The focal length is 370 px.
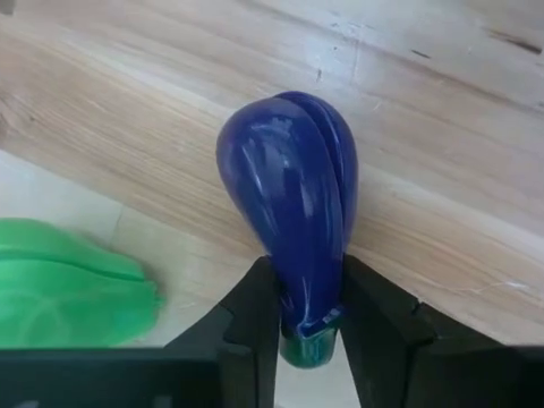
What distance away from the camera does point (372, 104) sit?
0.377 feet

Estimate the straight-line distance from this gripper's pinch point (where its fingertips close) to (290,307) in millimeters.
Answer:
21

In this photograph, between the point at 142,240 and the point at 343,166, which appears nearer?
the point at 343,166

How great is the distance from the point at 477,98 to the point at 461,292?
0.061m

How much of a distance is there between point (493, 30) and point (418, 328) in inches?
3.79

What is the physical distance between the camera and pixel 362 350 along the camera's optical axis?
0.266 feet

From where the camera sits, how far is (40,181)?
128 mm

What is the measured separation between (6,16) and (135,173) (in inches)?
2.74

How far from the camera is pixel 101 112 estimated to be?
124 mm

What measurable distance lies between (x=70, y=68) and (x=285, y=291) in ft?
0.339

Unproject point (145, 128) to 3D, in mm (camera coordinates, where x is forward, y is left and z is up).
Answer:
(123, 42, 25)

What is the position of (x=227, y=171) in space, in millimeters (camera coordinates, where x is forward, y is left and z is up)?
(97, 12, 9)

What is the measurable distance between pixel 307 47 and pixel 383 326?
0.087 m

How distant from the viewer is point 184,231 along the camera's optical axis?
0.124m

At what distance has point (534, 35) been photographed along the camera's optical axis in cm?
10.8

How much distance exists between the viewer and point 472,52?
0.111 meters

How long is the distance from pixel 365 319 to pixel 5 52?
0.144 metres

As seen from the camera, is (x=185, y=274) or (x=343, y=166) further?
(x=185, y=274)

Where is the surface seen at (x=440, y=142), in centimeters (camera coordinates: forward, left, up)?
(11.4, -5.2, 1.9)

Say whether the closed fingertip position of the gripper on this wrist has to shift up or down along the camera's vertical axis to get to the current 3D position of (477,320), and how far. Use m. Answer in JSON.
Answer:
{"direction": "down", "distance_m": 0.018}

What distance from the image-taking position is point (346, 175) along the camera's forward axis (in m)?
0.093

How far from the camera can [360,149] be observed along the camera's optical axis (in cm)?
11.6

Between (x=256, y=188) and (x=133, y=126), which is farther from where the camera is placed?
(x=133, y=126)

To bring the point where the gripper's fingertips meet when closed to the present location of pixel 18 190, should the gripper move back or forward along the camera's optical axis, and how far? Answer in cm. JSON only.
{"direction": "forward", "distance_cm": 2.0}

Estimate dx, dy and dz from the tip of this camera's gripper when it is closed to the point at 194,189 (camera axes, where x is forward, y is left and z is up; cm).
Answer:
(1.4, 3.6, 2.4)
